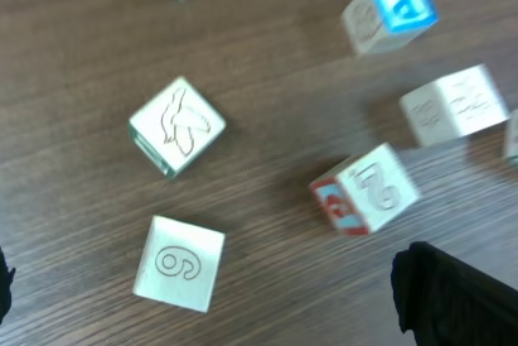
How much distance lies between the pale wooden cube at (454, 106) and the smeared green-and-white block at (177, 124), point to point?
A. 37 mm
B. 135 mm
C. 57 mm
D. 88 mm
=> B
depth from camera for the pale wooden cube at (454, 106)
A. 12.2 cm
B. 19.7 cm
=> B
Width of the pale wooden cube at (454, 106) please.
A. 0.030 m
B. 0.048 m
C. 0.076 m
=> A
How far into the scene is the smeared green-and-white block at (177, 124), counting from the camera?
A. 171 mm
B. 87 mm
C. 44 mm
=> A
